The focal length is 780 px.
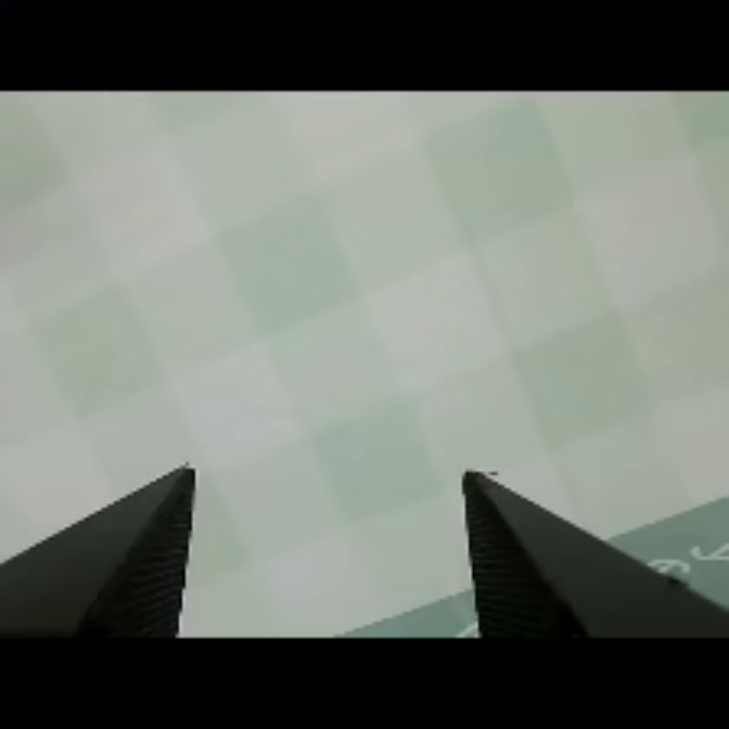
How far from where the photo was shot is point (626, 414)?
0.887 ft

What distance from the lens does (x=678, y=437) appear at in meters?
0.27

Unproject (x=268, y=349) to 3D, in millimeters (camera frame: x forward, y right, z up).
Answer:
(277, -25, 10)

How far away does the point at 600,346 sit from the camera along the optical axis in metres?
0.27

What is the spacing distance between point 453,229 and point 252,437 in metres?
0.10

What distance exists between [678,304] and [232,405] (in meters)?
0.16

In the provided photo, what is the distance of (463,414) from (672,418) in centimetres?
7.1

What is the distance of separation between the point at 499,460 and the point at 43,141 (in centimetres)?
19.3

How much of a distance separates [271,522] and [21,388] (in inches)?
4.15

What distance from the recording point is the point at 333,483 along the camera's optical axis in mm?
287

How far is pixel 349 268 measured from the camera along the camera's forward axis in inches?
10.54

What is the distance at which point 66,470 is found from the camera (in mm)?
296

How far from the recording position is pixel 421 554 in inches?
11.40

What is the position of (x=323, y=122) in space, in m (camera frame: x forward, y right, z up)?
(0.257, -0.005, 0.084)

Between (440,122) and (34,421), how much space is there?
182 mm

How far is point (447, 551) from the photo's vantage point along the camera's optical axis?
0.29m

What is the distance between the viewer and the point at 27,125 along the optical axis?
0.27 m

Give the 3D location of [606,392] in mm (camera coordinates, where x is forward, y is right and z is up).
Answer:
(269, 92, -5)
